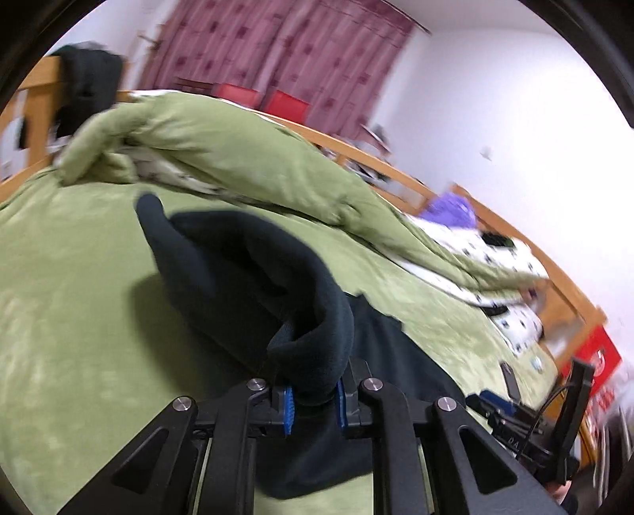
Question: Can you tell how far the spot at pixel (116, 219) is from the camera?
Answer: about 0.37 m

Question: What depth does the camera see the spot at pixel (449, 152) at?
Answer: about 1.51 m

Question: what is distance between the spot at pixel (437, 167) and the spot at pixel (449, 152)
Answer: about 0.17 m

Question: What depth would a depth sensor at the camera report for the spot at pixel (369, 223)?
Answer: about 0.75 m

